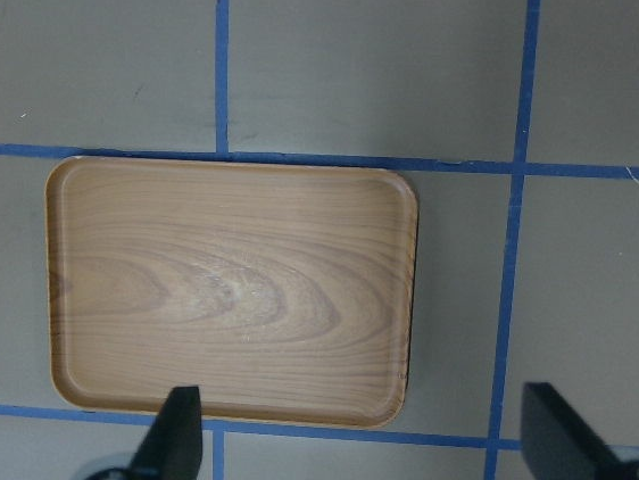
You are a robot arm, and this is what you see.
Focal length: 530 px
The separation between the fingertips and the tray at column 251, row 283 measures 30.2 cm.
